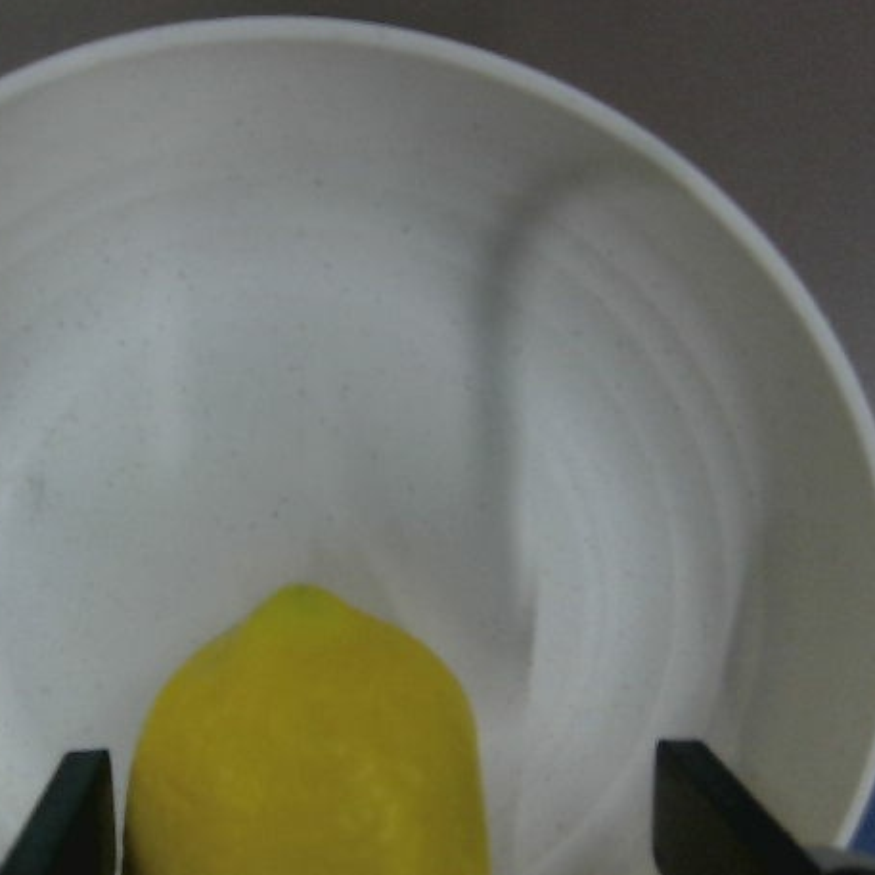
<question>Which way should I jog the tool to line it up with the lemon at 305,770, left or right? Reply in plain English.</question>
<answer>Relative to my fingers, the lemon at 305,770 is on my left.</answer>
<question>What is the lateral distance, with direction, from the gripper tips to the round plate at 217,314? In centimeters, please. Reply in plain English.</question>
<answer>The side offset from the fingertips to the round plate at 217,314 works out to 3 cm to the left.</answer>
